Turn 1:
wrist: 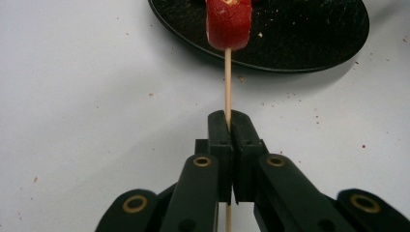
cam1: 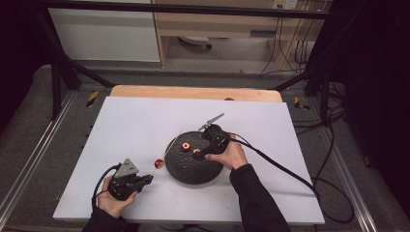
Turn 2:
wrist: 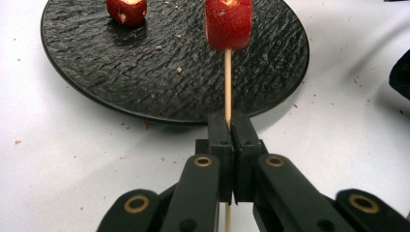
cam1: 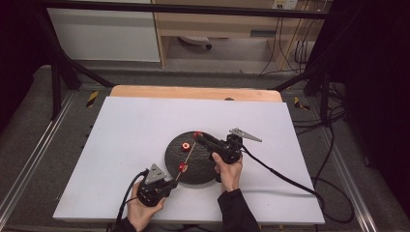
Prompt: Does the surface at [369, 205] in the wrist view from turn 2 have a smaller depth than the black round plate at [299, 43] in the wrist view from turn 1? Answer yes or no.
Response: yes

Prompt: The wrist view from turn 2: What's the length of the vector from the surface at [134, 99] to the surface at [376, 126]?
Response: 187 mm

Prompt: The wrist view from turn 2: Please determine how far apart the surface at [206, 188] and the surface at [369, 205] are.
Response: 44 mm

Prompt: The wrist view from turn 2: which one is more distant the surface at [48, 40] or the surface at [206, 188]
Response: the surface at [48, 40]

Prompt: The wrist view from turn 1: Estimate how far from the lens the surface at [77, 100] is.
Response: 146 mm

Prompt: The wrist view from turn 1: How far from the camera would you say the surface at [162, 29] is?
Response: 191 mm

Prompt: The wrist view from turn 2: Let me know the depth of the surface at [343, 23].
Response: 249 mm

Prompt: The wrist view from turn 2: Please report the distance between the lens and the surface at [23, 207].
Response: 105 mm

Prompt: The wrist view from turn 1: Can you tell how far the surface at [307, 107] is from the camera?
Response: 162 mm

